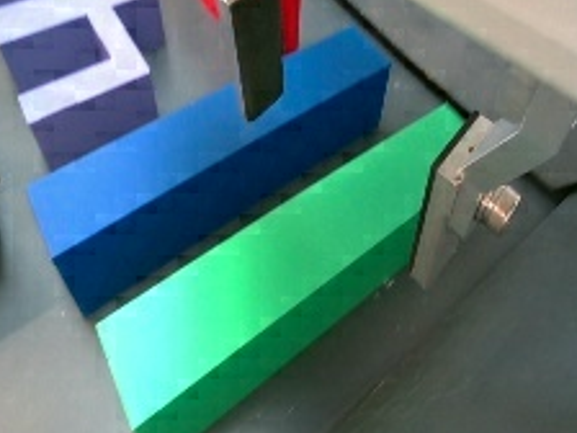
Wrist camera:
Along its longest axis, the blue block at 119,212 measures 19 cm.
